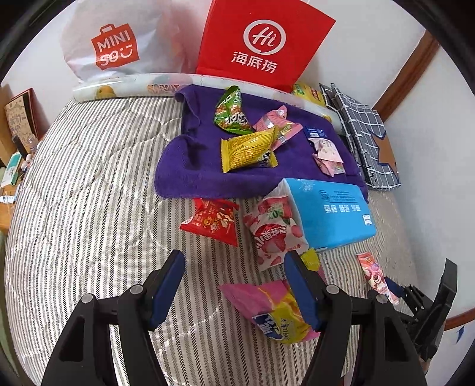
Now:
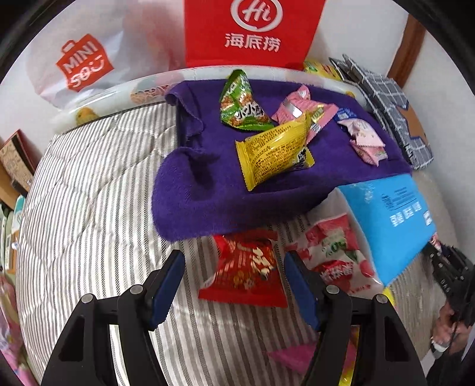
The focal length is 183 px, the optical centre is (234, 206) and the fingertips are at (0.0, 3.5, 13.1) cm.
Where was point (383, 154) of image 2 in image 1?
[341, 169]
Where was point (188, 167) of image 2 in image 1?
[186, 149]
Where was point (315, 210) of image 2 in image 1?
[269, 194]
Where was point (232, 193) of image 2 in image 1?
[212, 171]
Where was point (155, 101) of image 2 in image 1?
[165, 95]
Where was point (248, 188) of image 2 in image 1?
[224, 171]
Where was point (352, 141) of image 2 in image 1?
[314, 155]
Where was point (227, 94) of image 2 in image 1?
[223, 103]
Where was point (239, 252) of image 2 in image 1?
[210, 206]
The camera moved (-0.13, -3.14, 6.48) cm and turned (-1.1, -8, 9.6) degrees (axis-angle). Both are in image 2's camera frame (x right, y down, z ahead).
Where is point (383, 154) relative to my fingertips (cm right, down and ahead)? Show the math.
Same point in image 1: (341, 169)
Lens distortion: too large to triangulate
Depth by eye ≈ 20.2 cm
Right of the camera ≈ 22.8 cm
Down from the camera ≈ -8.0 cm
Offset = (right, down, depth) - fingertips = (22.8, -8.0, 20.2) - (0.0, 3.5, 13.1) = (22.8, -11.5, 7.1) cm
If I closed now, would that point be between the fingertips? no
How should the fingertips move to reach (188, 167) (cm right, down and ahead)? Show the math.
Same point in image 1: (186, 149)
Lens distortion: too large to triangulate
Depth by eye ≈ 13.8 cm
Right of the camera ≈ -3.6 cm
Down from the camera ≈ -3.1 cm
Offset = (right, down, depth) - fingertips = (-3.6, -3.1, 13.8) - (0.0, 3.5, 13.1) = (-3.6, -6.6, 0.7) cm
If I closed now, would that point be between the fingertips? no
